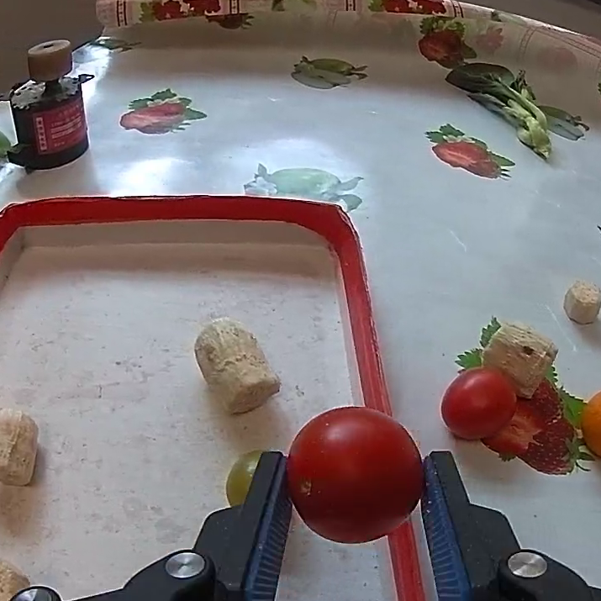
Suppose the red tomato seen at (354, 466) is centered in the frame; which way should the camera turn to center the dark jar instead, left or right?
left
If someone at the camera is told to take the rightmost of the two, which do they pick, the dark jar or the red tomato seen at (354, 466)?
the red tomato
If a lamp at the camera lit two equally pale objects, which would get more light, the dark jar or the red tomato seen at (354, 466)?
the red tomato
